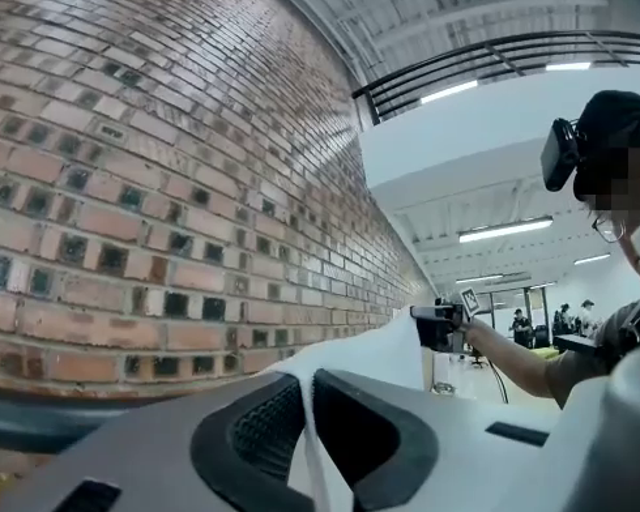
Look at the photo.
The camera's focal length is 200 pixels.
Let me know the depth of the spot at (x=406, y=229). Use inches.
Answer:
about 111.9 inches
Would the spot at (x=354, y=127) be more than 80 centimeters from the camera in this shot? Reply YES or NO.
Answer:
YES
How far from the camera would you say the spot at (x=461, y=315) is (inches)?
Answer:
about 15.5 inches
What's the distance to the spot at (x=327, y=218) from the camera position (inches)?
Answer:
about 32.8 inches
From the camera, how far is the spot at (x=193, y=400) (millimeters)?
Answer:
about 58 millimeters
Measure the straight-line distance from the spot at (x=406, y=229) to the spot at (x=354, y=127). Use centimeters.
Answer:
about 171.9 centimeters
